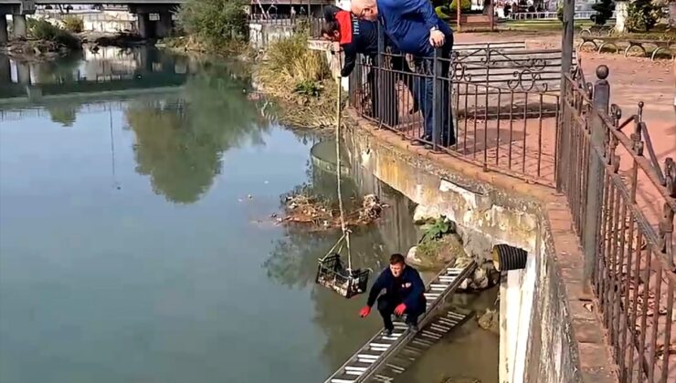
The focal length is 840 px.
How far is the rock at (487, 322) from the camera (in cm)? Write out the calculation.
Edges: (494, 309), (494, 333)
Physical span ≈ 29.7 cm
Span in the image = 333 - 309 = 24 px
Distance from the camera = focal length * physical span / span in the image = 840 * 29.7 / 24 = 1039.5 cm
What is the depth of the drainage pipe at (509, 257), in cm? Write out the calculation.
Edges: (492, 257), (527, 257)
Physical span ≈ 26.6 cm
Span in the image = 527 - 492 = 35 px
Distance from the camera = focal length * physical span / span in the image = 840 * 26.6 / 35 = 638.4 cm
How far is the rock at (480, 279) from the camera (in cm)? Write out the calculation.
Edges: (480, 267), (480, 289)
Physical span ≈ 28.5 cm
Span in the image = 289 - 267 = 22 px
Distance from the camera = focal length * physical span / span in the image = 840 * 28.5 / 22 = 1088.2 cm
